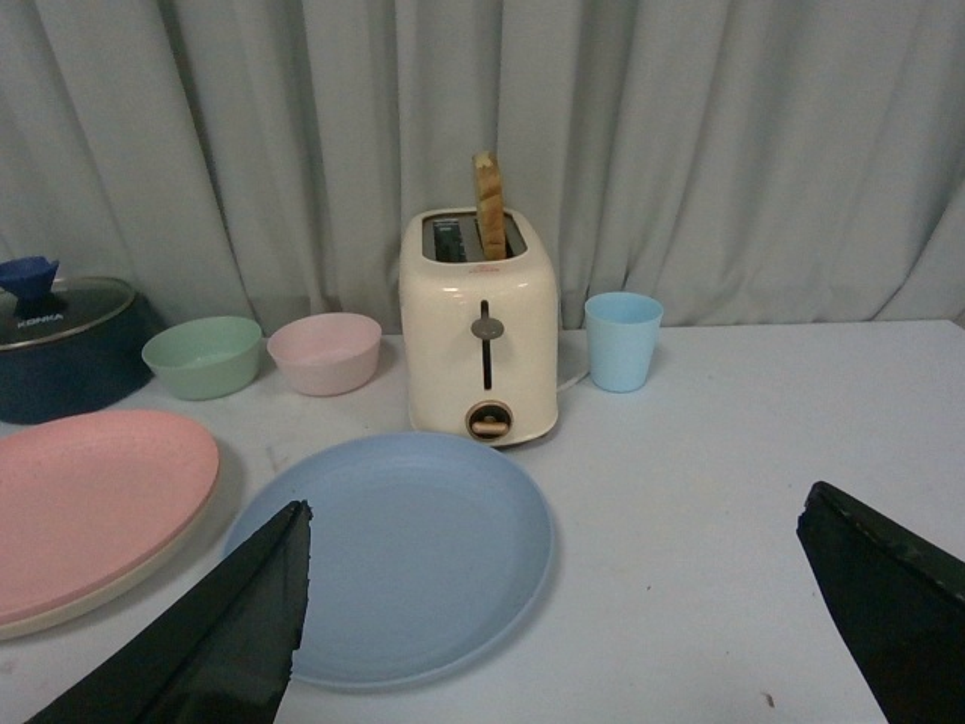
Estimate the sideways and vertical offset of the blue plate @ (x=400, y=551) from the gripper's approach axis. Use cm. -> Left 6.9 cm / down 25.9 cm
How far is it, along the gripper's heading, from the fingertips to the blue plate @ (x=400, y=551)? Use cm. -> About 23.1 cm
